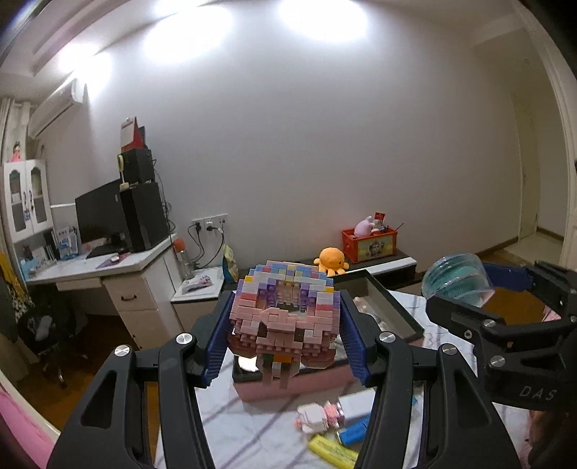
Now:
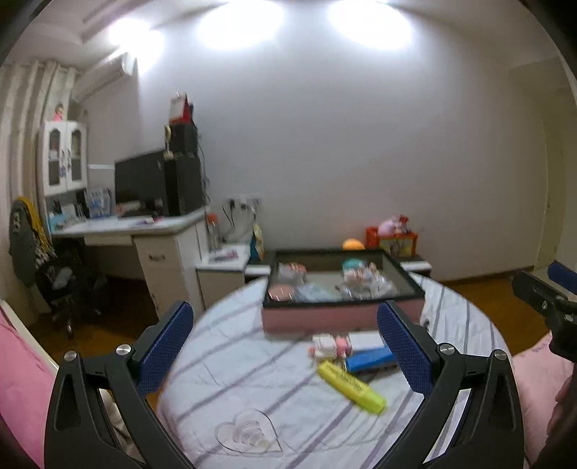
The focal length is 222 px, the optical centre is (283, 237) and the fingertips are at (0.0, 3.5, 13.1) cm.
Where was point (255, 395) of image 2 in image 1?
out of view
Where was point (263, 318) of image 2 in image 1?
[239, 391]
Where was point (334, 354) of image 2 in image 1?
[325, 426]
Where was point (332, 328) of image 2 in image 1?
[319, 390]
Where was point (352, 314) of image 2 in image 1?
[340, 374]
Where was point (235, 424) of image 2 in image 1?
out of view
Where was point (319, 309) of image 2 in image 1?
[301, 376]
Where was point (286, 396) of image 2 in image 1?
out of view
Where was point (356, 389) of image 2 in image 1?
[352, 463]
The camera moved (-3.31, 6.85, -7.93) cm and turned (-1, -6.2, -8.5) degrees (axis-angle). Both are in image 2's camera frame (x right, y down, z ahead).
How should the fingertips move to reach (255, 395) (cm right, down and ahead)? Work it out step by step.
Match in image 1: out of view, so can't triangulate
Depth: about 21.7 cm
Right of the camera: about -3.3 cm
Down from the camera: about 19.1 cm
From the fingertips = (right, down, depth) - fingertips = (-3.3, 19.1, 21.7) - (0.0, 3.5, 13.1) = (-3.3, 15.6, 8.6) cm
Between the fingers? no
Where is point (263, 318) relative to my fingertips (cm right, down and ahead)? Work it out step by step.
Match in image 1: (239, 391)
Lens distortion: too large to triangulate
Depth: about 33.5 cm
Right of the camera: about -3.1 cm
Down from the camera: about 12.9 cm
From the fingertips = (right, down, depth) - fingertips = (-3.1, 12.9, 33.5) - (0.0, 3.5, 13.1) = (-3.1, 9.4, 20.4) cm
Between the fingers? no
